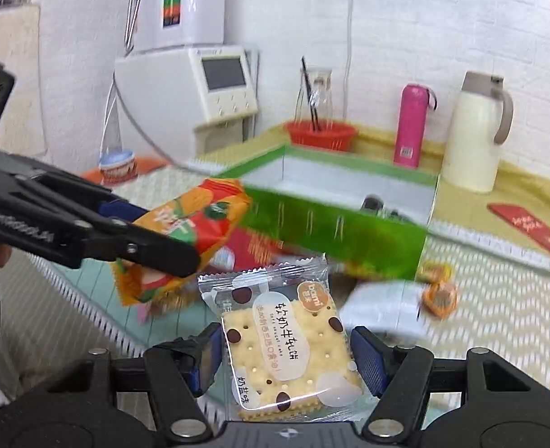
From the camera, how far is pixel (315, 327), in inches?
About 5.4in.
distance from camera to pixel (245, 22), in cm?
About 92.0cm.
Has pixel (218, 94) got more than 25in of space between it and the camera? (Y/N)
Y.
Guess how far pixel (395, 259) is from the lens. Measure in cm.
About 34.6cm.
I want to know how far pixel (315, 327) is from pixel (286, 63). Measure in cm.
About 92.6cm.
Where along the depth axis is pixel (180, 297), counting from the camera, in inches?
About 12.4in.
